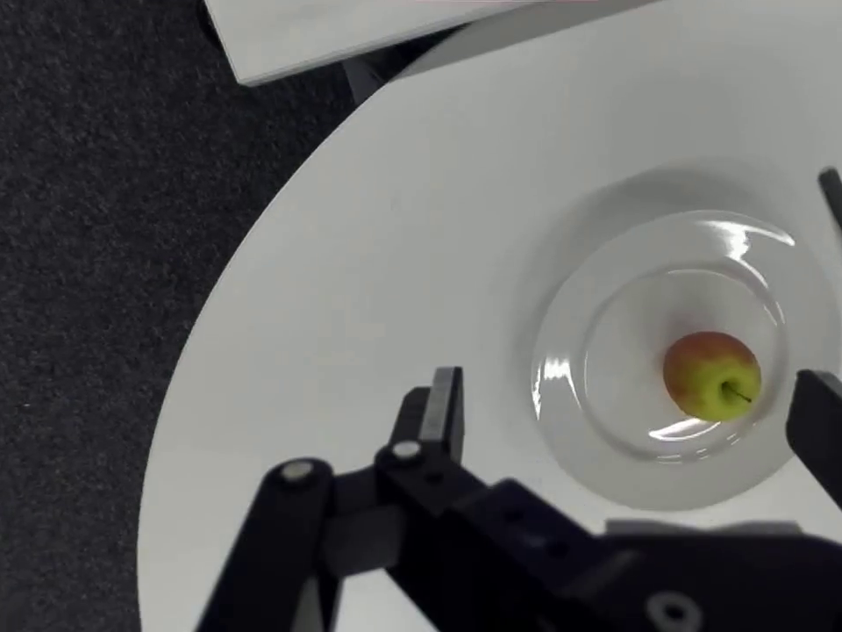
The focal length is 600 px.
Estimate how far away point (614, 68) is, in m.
0.429
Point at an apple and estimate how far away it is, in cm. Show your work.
Pixel: (710, 377)
Edge pixels: (663, 376), (760, 376)
Size in pixels = 760 - 663 = 97 px
True size ≈ 6.7 cm
Distance from the camera = focal length × true size / size in pixels = 600 × 6.7 / 97 = 41.4 cm
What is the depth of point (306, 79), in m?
1.082
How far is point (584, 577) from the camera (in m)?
0.077
